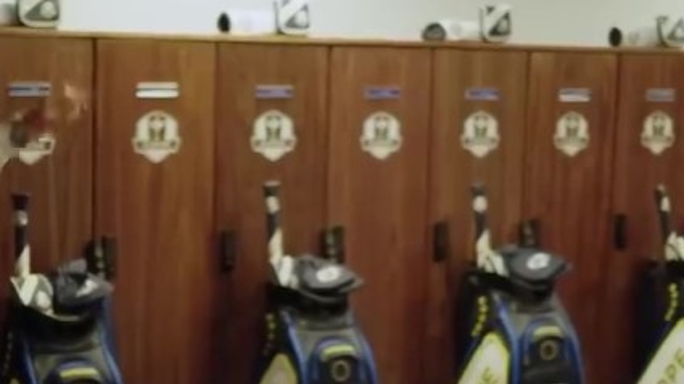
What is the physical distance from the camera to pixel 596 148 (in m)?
5.33

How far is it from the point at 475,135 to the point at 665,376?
1118mm

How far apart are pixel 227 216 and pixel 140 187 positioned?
0.31 meters

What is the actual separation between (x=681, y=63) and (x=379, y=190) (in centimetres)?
142

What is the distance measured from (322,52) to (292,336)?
938mm

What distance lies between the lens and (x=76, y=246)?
4289 millimetres

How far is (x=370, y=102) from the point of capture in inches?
188

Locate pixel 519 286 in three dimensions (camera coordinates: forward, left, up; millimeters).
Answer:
(4802, -580, -312)

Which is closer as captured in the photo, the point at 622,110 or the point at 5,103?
the point at 5,103

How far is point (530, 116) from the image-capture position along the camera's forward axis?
515 cm

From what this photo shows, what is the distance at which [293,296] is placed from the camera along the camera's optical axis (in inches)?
173

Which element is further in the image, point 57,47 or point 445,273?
point 445,273

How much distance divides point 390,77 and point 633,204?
119 centimetres

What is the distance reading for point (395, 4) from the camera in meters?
5.10

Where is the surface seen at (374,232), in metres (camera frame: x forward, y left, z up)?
(4.85, -0.11, -0.13)

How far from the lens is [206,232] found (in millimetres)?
4518

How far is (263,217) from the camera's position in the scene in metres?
4.61

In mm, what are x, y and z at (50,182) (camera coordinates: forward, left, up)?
(4218, 842, 28)

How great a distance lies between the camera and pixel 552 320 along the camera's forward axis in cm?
483

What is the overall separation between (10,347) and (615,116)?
246cm

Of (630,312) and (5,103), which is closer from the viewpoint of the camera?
(5,103)
